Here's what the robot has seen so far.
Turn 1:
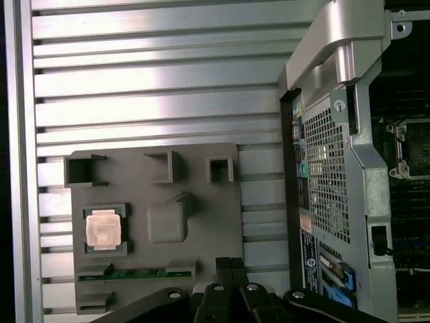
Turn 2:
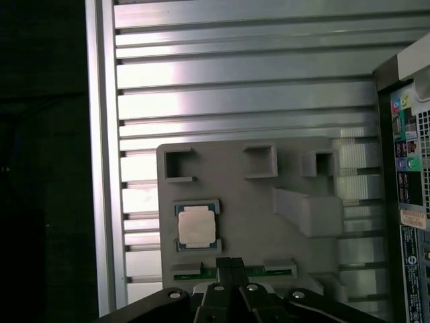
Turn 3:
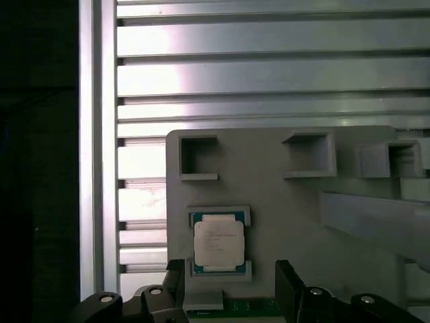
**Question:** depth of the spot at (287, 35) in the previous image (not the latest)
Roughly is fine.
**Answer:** Looking through the camera, the spot at (287, 35) in the previous image (not the latest) is about 34 centimetres away.

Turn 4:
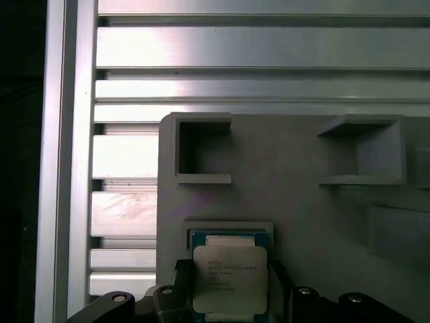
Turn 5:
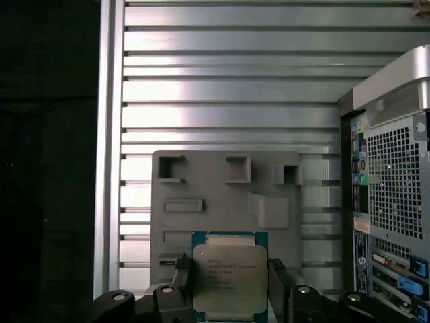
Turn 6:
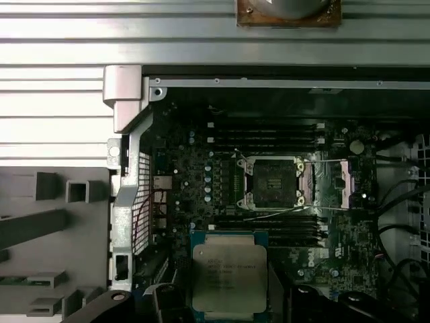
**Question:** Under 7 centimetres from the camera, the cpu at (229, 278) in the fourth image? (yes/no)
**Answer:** no

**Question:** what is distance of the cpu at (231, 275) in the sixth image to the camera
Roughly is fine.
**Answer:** The cpu at (231, 275) in the sixth image lies at roughly 15 centimetres from the camera.

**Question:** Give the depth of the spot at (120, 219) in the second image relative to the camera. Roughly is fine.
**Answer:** Relative to the camera, the spot at (120, 219) in the second image sits at a depth of 34 centimetres.

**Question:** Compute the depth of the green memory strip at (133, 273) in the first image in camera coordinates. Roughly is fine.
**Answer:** Relative to the camera, the green memory strip at (133, 273) in the first image sits at a depth of 33 centimetres.

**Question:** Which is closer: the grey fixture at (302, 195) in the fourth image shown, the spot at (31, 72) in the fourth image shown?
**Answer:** Checking the grey fixture at (302, 195) in the fourth image shown against the spot at (31, 72) in the fourth image shown, the one with less depth is the grey fixture at (302, 195) in the fourth image shown.

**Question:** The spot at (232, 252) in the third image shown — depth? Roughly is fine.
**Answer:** The scene depth at the spot at (232, 252) in the third image shown is 23 centimetres.

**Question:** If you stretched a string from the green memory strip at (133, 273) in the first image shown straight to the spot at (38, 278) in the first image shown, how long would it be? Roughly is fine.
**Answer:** The distance separating the green memory strip at (133, 273) in the first image shown and the spot at (38, 278) in the first image shown is roughly 13 centimetres.

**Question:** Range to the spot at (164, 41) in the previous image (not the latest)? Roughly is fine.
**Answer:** The distance from the camera to the spot at (164, 41) in the previous image (not the latest) comes out to 41 centimetres.

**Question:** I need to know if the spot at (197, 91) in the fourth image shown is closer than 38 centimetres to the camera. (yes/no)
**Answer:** yes

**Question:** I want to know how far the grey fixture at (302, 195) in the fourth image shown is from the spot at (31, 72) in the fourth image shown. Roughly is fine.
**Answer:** The estimated distance from the spot at (31, 72) in the fourth image shown to the grey fixture at (302, 195) in the fourth image shown is 121 centimetres.

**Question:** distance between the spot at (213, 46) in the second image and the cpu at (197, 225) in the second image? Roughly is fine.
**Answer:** The distance of the spot at (213, 46) in the second image from the cpu at (197, 225) in the second image is about 23 centimetres.

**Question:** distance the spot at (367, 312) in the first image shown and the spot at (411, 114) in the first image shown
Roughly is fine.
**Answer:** A straight line from the spot at (367, 312) in the first image shown to the spot at (411, 114) in the first image shown would be 26 centimetres long.

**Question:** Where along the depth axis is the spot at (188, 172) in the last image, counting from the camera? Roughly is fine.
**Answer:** Measured from the camera, the spot at (188, 172) in the last image is 37 centimetres away.

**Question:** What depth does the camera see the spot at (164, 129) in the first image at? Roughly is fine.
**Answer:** The scene depth at the spot at (164, 129) in the first image is 35 centimetres.

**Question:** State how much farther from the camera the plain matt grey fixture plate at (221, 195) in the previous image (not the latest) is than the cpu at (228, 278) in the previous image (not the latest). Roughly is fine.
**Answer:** The additional distance from the camera to the plain matt grey fixture plate at (221, 195) in the previous image (not the latest), beyond the cpu at (228, 278) in the previous image (not the latest), is 24 centimetres.

